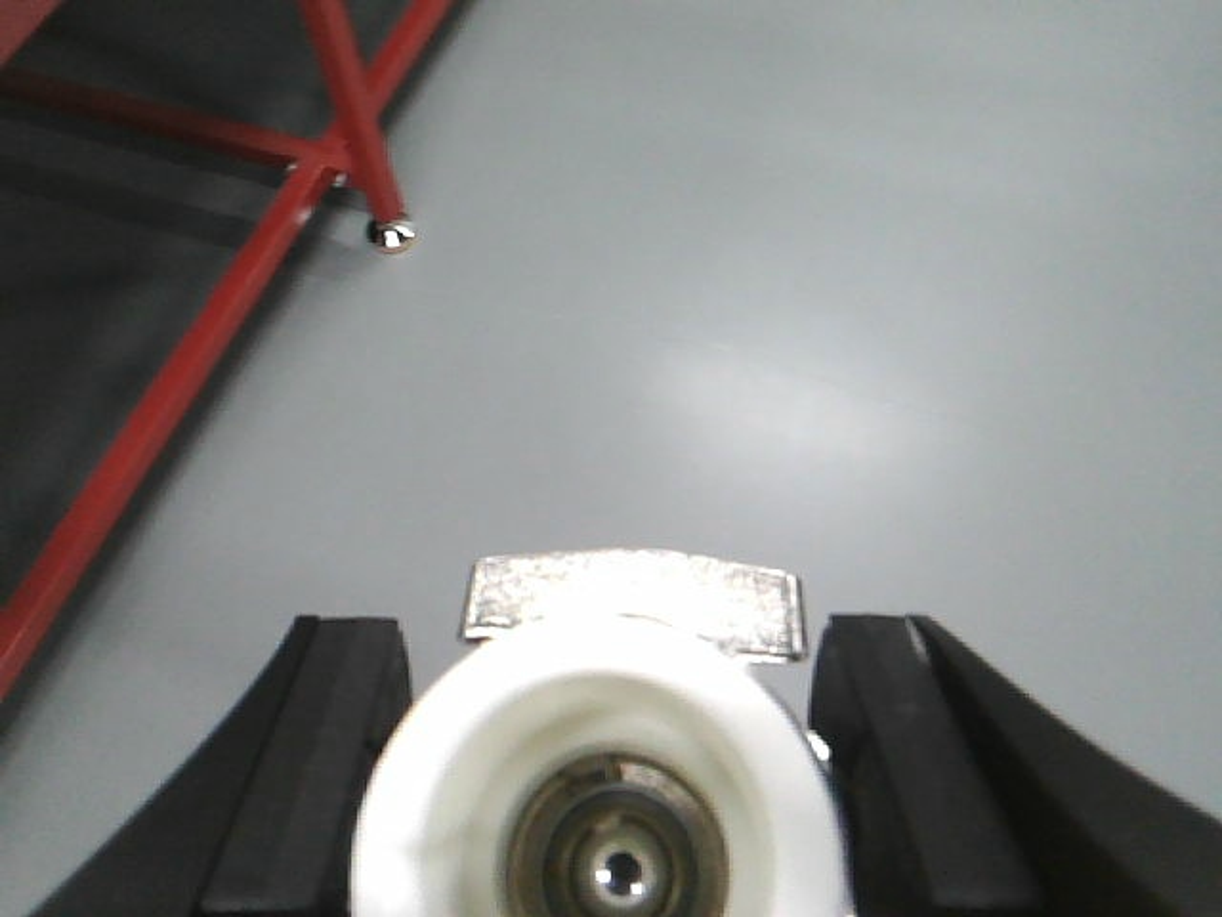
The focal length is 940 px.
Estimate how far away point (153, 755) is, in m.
1.15
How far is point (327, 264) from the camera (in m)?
1.49
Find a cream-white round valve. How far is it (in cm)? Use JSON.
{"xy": [690, 801], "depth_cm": 12.0}
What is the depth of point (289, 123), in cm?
162.1
